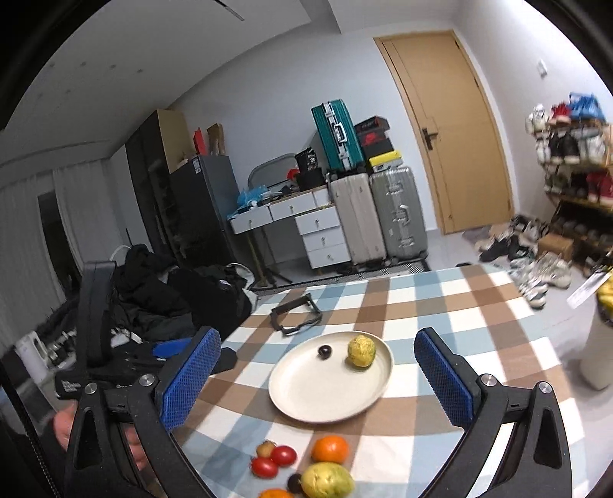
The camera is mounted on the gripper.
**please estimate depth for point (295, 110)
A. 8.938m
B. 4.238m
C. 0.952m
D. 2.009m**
D

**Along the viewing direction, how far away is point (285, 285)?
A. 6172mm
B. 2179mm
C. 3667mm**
B

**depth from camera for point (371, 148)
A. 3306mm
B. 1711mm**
B

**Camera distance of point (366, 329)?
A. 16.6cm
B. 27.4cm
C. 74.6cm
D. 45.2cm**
D

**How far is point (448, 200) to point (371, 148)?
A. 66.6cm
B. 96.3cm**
B

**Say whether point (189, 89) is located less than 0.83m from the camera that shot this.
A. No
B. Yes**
A

